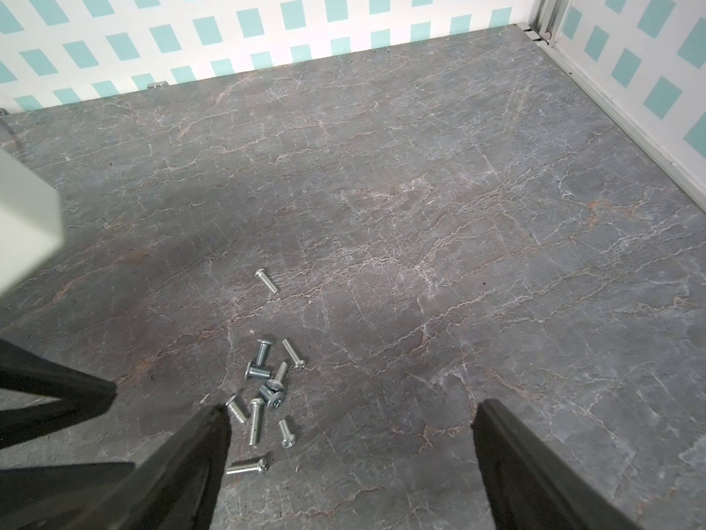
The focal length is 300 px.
> camera to the spot at 136,139 distance pls
I need it in centimetres. Number only.
35.9
> The spot at 12,235 vs the spot at 81,436: is the first one farther from the camera? (yes/no)
no
> As seen in the photo, which lies farther from the camera: the spot at 645,290 or the spot at 137,203?
spot at 137,203
> Would you say the spot at 195,293 sits under 11 cm away from the camera? (yes/no)
no
> How much distance separates the camera from the spot at 263,185 in centimetres? Number only.
29.6
> Give the 3D distance separating the spot at 195,293 and the spot at 136,139. I need it in centimetres. Number only.
24.4
